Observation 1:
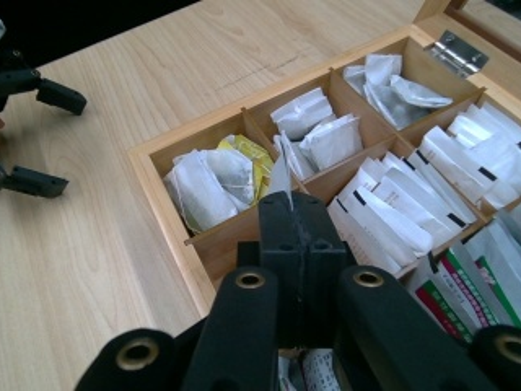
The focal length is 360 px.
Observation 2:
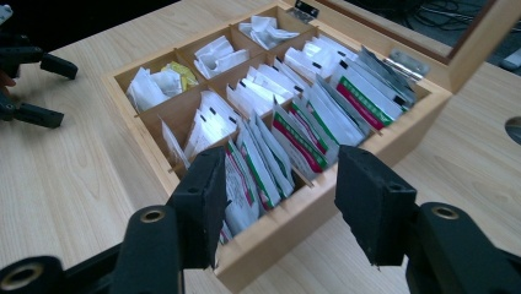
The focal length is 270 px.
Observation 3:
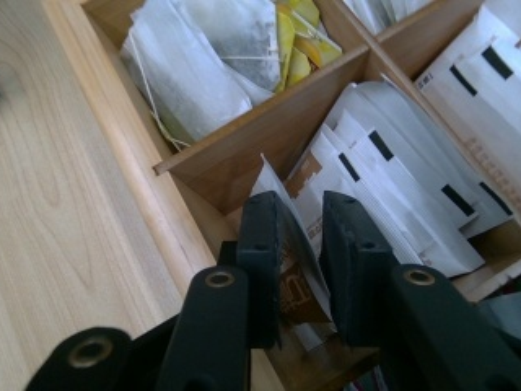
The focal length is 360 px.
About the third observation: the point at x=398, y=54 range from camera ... 10.8 cm.
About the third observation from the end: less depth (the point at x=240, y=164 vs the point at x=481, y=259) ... The point at x=481, y=259.
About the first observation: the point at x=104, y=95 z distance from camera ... 36.3 cm.
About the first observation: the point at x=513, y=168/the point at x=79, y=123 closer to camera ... The point at x=513, y=168.
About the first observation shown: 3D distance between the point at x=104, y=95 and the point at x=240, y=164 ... 22.4 cm.
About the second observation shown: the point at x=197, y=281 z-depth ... 21.4 cm.
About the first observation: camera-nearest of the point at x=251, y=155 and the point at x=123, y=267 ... The point at x=251, y=155.
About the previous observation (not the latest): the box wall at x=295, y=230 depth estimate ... 19.0 cm.
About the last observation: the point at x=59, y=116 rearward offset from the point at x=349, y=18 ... 9.5 cm.
